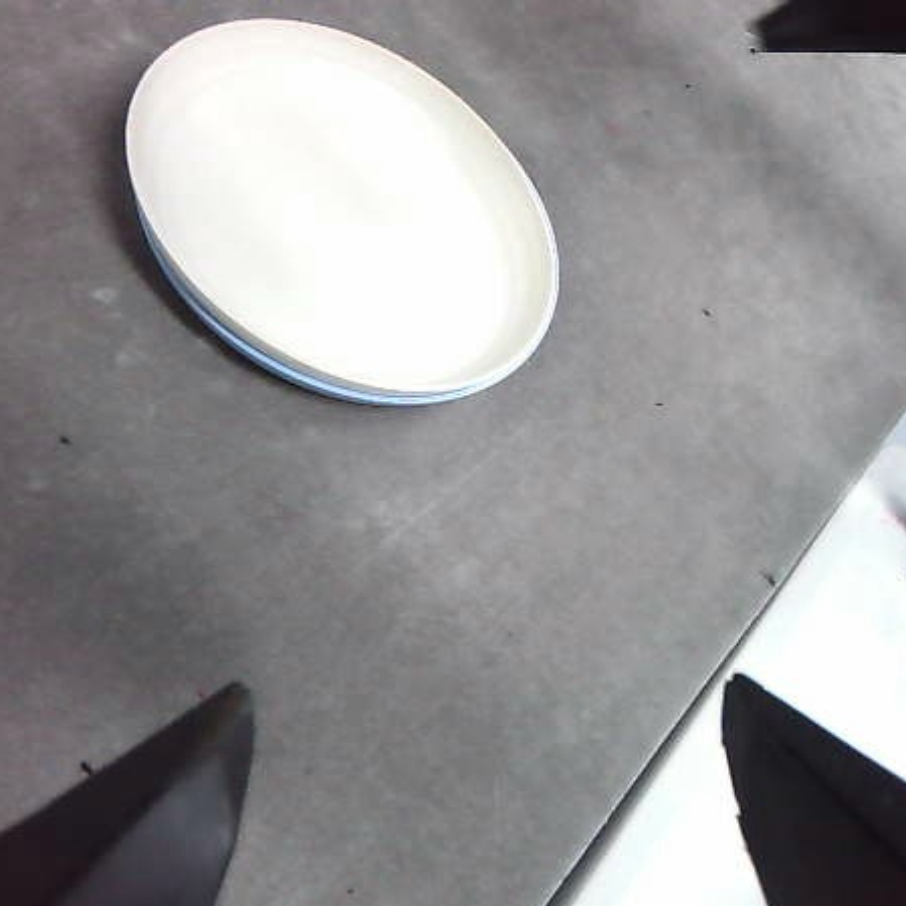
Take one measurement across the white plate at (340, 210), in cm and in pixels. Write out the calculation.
True size ~ 20.9 cm
Edge pixels: (138, 89), (543, 332)
Apparent size = sqrt((543 - 138)**2 + (332 - 89)**2) = 472 px
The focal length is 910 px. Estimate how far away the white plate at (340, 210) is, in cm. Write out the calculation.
Distance = focal length * true size / apparent size = 910 * 20.9 / 472 = 40.3 cm
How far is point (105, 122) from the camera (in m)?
0.418
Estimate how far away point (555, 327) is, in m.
0.479
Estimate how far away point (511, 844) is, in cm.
35.5
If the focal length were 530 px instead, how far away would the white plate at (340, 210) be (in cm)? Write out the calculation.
Distance = focal length * true size / apparent size = 530 * 20.9 / 472 = 23.5 cm
